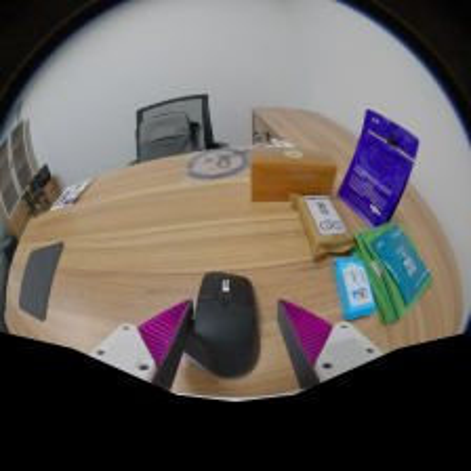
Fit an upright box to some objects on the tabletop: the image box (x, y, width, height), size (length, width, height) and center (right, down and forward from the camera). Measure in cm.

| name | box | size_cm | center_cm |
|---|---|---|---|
| black computer mouse | [185, 271, 74, 107] | [11.1, 6.8, 5.0] | [-0.7, 8.9, 16.6] |
| blue wet wipes pack | [334, 257, 42, 63] | [8.4, 4.7, 2.3] | [15.0, 6.7, 19.4] |
| brown paper package | [288, 193, 67, 68] | [11.4, 7.0, 3.3] | [13.0, -1.7, 26.1] |

